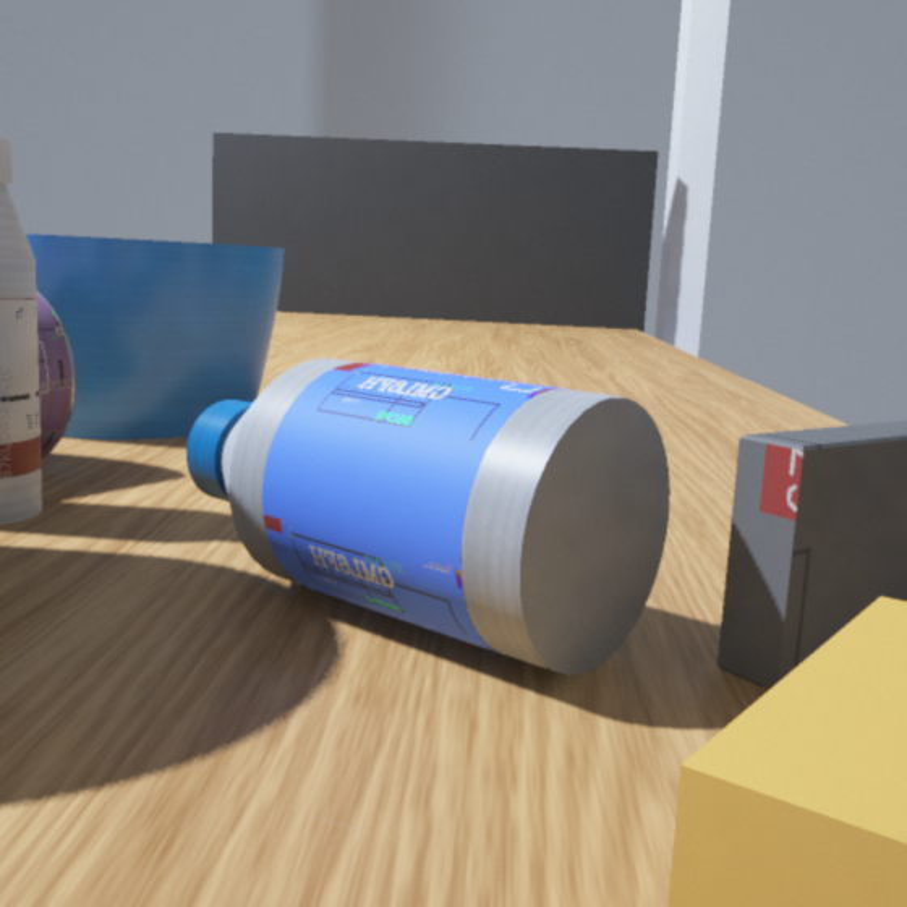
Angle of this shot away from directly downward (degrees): 80
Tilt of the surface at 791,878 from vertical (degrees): 0
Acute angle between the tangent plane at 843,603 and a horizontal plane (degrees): 90
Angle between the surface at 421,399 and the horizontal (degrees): 30
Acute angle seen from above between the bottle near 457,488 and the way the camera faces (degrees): 51
